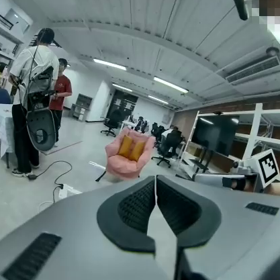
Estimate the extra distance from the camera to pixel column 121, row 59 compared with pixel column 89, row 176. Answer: About 1.35m
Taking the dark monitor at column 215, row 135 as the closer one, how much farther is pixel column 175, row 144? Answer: About 1.14m
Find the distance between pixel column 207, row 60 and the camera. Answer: About 1.48m
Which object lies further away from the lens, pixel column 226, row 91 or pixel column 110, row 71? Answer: Pixel column 110, row 71
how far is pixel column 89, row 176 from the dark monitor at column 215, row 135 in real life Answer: About 2.27m
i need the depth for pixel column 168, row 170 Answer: About 2.66m
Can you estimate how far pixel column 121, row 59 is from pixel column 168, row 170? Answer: About 3.90m
